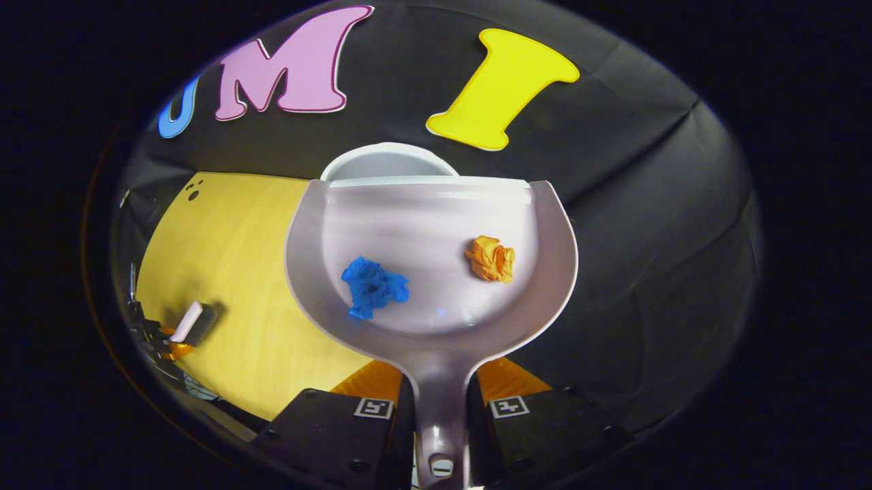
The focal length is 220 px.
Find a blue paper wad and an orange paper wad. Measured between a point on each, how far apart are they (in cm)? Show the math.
Blue paper wad: pixel (371, 286), depth ≈ 15.9 cm
Orange paper wad: pixel (490, 258), depth ≈ 16.3 cm
Gap in the image plane ≈ 9.4 cm
Depth gap = 16.3 - 15.9 = 0.4 cm
Total distance = sqrt(gap in the image plane^2 + depth gap^2) = sqrt(9.4^2 + 0.4^2) = 9.4 cm
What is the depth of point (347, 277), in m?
0.16
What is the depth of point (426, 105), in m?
0.24
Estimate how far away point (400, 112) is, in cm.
25.9
